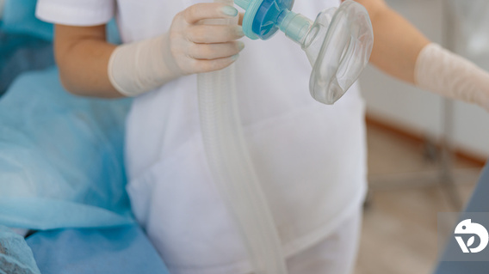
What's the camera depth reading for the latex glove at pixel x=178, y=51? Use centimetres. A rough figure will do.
About 101 centimetres from the camera.
